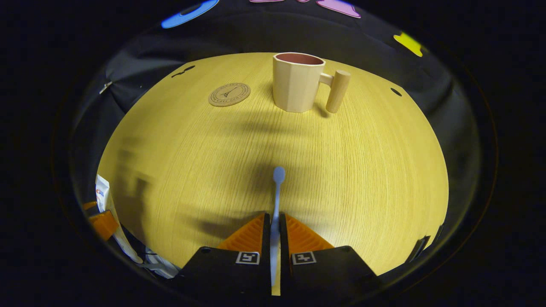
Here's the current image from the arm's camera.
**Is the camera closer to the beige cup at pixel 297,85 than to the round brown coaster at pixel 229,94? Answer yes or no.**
Yes

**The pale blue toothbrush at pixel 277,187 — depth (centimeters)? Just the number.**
15.1

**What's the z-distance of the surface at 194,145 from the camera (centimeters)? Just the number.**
18.5

